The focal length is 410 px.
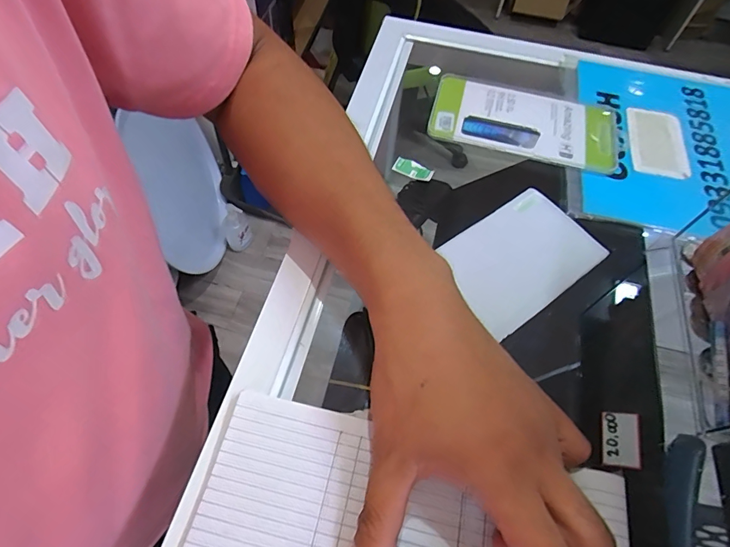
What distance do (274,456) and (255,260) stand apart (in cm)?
133.7

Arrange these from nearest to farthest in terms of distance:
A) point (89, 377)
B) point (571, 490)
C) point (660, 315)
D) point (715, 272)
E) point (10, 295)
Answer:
point (10, 295) → point (571, 490) → point (89, 377) → point (715, 272) → point (660, 315)

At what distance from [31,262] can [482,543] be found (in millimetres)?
245

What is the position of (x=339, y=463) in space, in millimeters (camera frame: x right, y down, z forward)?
(-14, 105, 227)

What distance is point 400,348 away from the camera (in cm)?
20.7

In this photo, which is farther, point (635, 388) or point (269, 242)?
point (269, 242)

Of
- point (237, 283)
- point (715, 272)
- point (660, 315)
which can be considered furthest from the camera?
point (237, 283)

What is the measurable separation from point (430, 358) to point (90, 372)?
172 mm

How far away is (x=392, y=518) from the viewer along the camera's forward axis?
193 mm

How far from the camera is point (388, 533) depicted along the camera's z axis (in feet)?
0.629

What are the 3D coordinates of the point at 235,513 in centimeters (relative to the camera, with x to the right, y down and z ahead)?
(-6.7, 12.5, 21.3)

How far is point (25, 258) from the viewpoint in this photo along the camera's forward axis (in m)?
0.159

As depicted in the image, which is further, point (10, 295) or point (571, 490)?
point (571, 490)

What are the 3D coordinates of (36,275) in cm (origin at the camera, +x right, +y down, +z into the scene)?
(-13.2, 0.1, 16.5)

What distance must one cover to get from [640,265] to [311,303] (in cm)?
28.3

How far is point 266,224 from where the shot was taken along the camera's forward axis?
1.567 metres

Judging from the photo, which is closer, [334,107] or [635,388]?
[334,107]

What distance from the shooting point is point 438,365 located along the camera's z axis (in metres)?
0.201

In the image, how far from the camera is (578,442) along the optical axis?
21.5cm

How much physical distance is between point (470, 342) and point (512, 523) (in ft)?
0.267

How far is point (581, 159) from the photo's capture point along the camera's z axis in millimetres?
354

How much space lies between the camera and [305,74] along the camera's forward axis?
0.296m

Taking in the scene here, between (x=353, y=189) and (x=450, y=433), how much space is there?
14.9 centimetres
